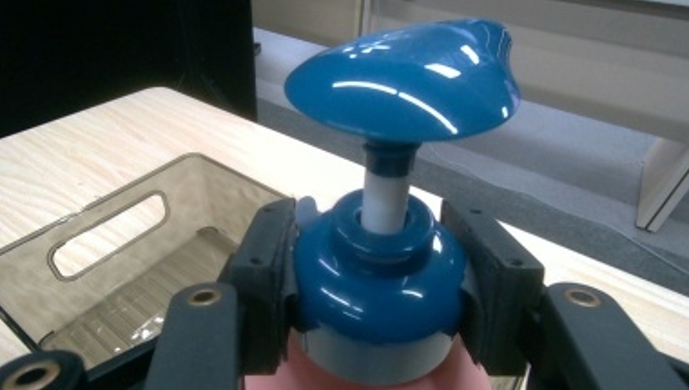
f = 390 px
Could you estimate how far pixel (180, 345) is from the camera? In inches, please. 2.2
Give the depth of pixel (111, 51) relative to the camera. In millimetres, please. 1077
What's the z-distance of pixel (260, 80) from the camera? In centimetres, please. 230.3
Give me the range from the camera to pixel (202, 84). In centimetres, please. 142.7
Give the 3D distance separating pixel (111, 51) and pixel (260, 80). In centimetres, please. 126.4
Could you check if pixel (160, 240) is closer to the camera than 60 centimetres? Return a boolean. True
